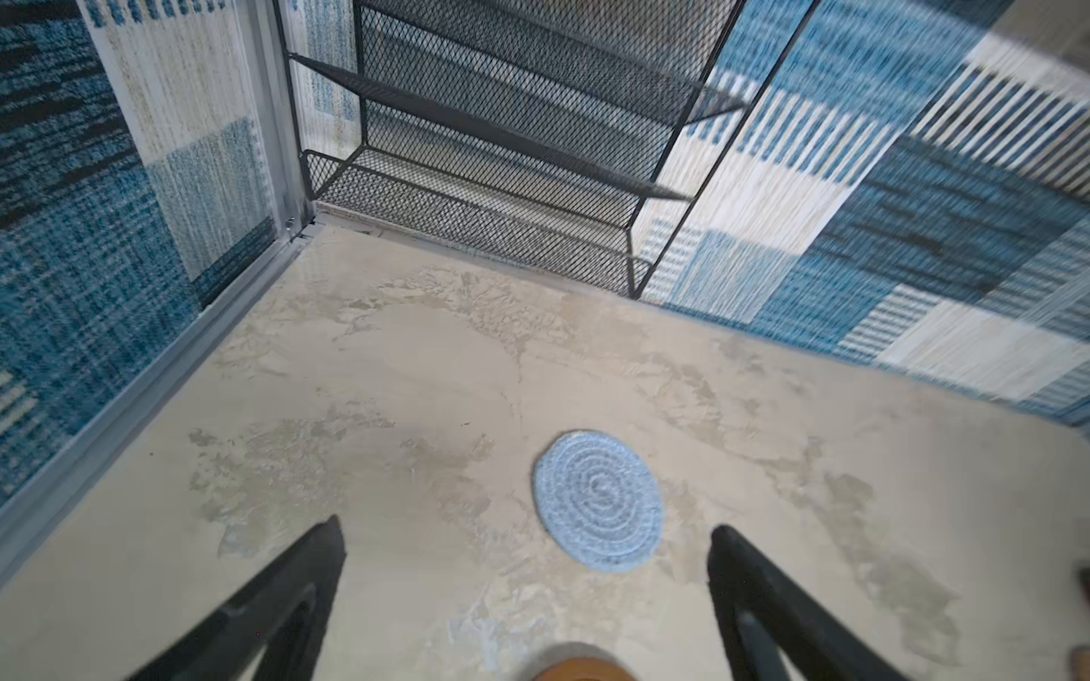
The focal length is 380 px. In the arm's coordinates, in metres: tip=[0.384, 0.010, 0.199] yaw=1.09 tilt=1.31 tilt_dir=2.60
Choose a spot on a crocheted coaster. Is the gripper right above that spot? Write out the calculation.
Crocheted coaster: pixel (600, 500)
Where the gripper would land: below the image
Offset right in the image: about 0.107 m
Offset up in the image: about 0.103 m
Image right, in the arm's axes = (cos(yaw), sin(yaw)) = (cos(1.09), sin(1.09)) = (0.462, 0.887)
Image up, in the arm's axes = (-sin(yaw), cos(yaw)) = (-0.887, 0.462)
Move = offset right * image right + offset up * image up = 0.107 * (0.462, 0.887) + 0.103 * (-0.887, 0.462) = (-0.042, 0.142) m
New position = tip + move = (0.384, 0.010) + (-0.042, 0.142) = (0.342, 0.152) m
Distance to move = sqrt((-0.042)^2 + 0.142^2) = 0.148 m
Lined up (within 0.02 m)? 0.148 >= 0.02, so no
